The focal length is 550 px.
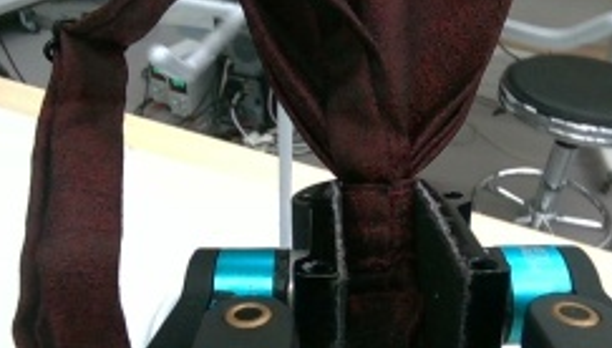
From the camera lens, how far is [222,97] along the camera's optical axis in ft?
5.613

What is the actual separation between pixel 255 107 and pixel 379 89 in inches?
63.62

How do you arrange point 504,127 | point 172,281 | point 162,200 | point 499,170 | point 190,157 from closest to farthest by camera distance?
point 172,281
point 162,200
point 190,157
point 499,170
point 504,127

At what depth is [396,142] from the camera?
0.096 meters

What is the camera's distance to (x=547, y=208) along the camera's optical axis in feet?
4.182

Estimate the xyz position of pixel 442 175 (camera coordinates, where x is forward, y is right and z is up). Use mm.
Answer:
(1628, 406, -5)

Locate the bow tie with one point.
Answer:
[379, 46]

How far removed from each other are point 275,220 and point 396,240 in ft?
0.960

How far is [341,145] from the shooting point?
95 millimetres

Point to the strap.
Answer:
[69,235]

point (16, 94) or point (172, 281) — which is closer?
point (172, 281)

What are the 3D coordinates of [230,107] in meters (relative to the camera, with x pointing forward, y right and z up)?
(1.696, -0.229, 0.201)

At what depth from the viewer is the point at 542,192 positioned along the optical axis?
1253 millimetres

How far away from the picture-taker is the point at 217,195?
15.89 inches

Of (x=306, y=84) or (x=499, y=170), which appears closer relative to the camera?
(x=306, y=84)

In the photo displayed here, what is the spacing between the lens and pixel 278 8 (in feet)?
0.303

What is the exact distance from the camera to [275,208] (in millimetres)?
395

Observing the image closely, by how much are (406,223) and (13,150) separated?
418 millimetres

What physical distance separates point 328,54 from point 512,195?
4.860 ft
